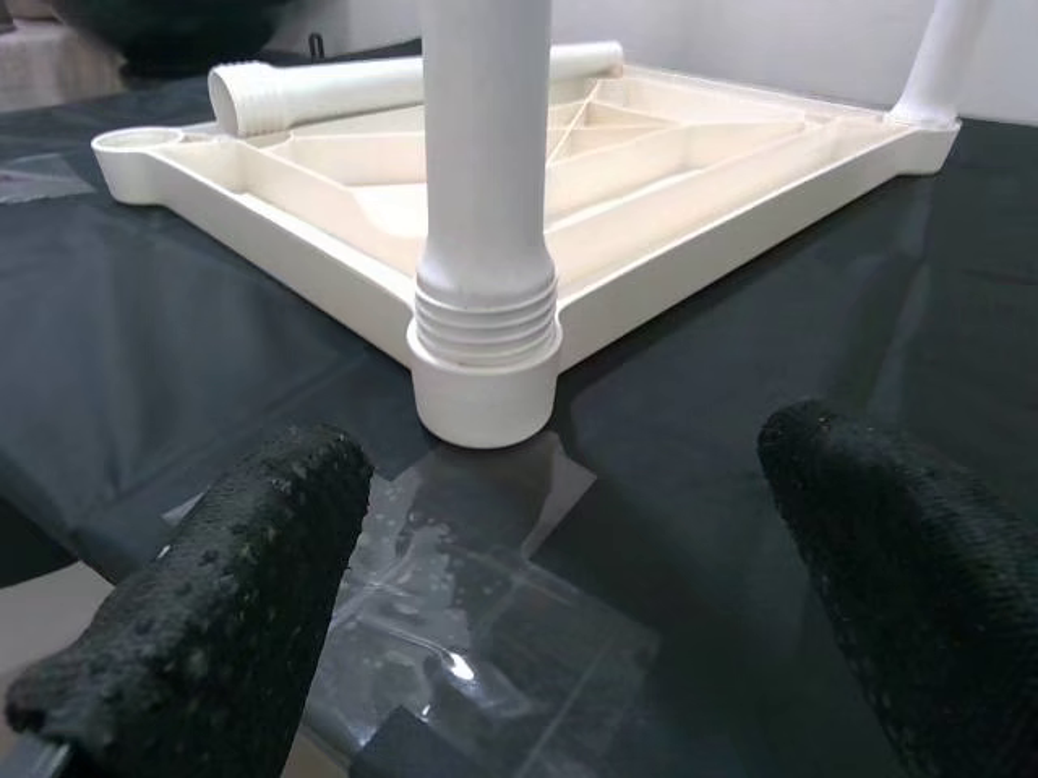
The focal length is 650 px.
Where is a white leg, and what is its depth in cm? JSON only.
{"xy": [928, 104], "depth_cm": 44.1}
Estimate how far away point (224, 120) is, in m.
0.379
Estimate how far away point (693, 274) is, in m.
0.282
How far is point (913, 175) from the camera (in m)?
0.450
